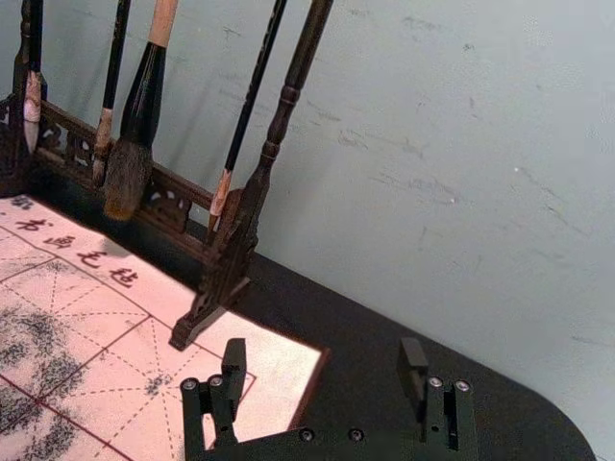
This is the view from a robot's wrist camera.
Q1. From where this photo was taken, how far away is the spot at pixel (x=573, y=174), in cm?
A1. 34.2 cm.

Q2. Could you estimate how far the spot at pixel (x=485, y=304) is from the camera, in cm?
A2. 40.2 cm.

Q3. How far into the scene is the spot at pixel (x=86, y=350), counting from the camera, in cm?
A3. 26.2 cm.

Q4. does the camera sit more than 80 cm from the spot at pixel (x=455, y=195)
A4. No.

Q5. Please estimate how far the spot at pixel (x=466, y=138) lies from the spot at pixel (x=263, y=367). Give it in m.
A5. 0.277 m.

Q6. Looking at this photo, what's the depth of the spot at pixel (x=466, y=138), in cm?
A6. 35.7 cm.

